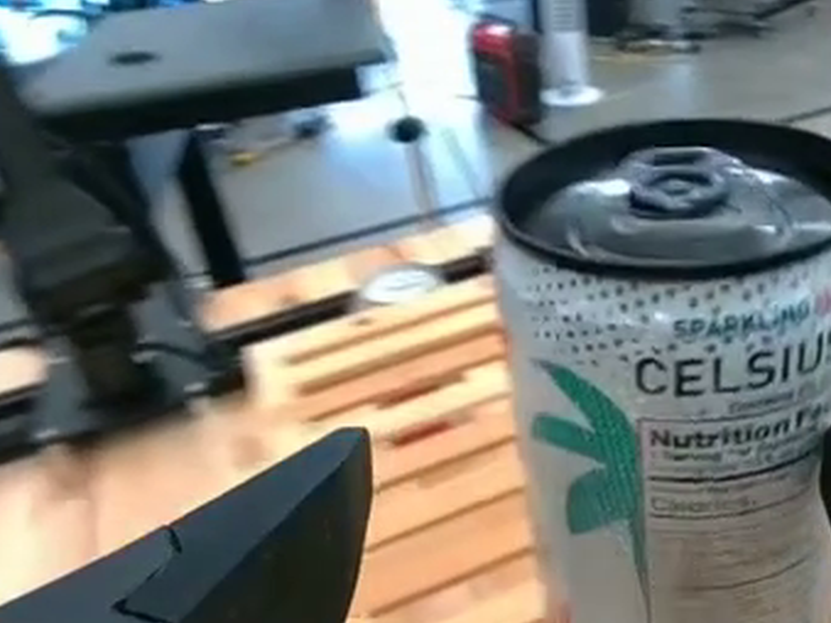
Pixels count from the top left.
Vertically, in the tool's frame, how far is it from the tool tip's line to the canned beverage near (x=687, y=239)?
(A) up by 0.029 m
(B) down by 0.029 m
A
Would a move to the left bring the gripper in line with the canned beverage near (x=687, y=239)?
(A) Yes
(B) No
B
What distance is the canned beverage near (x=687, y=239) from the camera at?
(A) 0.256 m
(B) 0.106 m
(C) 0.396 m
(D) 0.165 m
B
